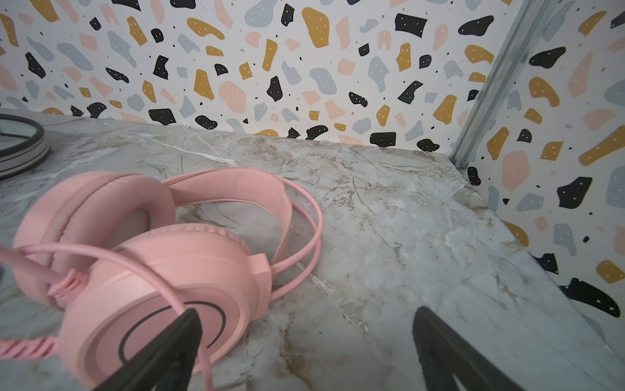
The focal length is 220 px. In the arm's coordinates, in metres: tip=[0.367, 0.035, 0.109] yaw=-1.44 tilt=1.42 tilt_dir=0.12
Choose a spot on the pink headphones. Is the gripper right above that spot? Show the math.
Pink headphones: pixel (168, 266)
Where the gripper would land: below the image
Gap right in the image ≈ -0.074 m
Gap up in the image ≈ 0.028 m
Image right, in the arm's axes = (cos(yaw), sin(yaw)) = (cos(-1.44), sin(-1.44)) = (0.130, -0.991)
Image up, in the arm's axes = (-sin(yaw), cos(yaw)) = (0.991, 0.130)
Move = gap right × image right + gap up × image up = -0.074 × (0.130, -0.991) + 0.028 × (0.991, 0.130) = (0.018, 0.077) m
New position = tip + move = (0.367, 0.035) + (0.018, 0.077) = (0.385, 0.112) m
Distance to move = √(0.018² + 0.077²) = 0.079 m
Lined up (within 0.02 m)? 0.079 ≥ 0.02, so no
